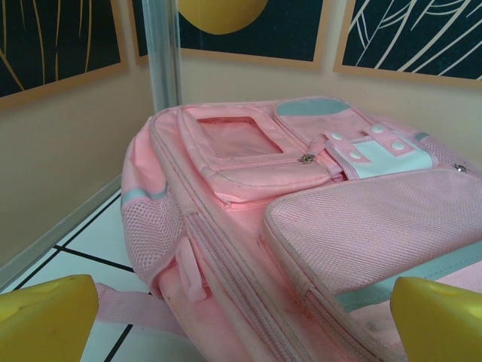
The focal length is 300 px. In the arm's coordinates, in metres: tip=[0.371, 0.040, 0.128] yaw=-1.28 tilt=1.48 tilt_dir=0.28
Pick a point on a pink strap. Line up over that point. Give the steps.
Pink strap: at (141, 309)
Spot straight below the gripper: below the picture
Gap right in the picture ≈ -0.069 m
Gap up in the picture ≈ 0.076 m
Picture right, in the arm's axes = (cos(yaw), sin(yaw)) = (cos(-1.28), sin(-1.28)) = (0.287, -0.958)
Picture up, in the arm's axes = (-sin(yaw), cos(yaw)) = (0.958, 0.287)
Move = gap right × picture right + gap up × picture up = -0.069 × (0.287, -0.958) + 0.076 × (0.958, 0.287) = (0.053, 0.088) m
Goal = tip + move = (0.371, 0.040) + (0.053, 0.088) = (0.424, 0.128) m
Distance to move = √(0.053² + 0.088²) = 0.103 m
Lined up to begin with (within 0.02 m)? 0.103 ≥ 0.02, so no
